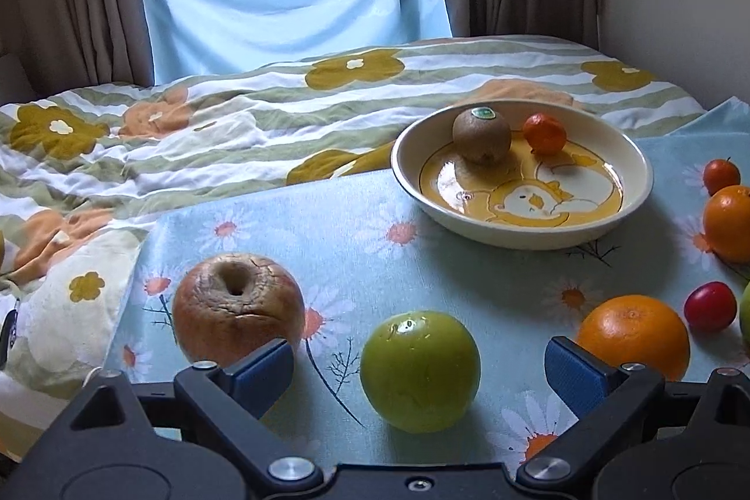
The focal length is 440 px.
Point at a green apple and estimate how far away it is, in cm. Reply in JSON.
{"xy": [419, 370], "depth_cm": 17.1}
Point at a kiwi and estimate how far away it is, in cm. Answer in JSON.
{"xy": [481, 133], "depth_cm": 33.9}
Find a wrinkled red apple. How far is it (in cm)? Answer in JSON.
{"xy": [238, 310], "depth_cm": 18.7}
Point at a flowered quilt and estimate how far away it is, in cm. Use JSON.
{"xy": [136, 144], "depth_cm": 92.2}
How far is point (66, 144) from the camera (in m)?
0.823
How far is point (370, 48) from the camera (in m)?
1.204
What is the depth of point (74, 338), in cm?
47.1
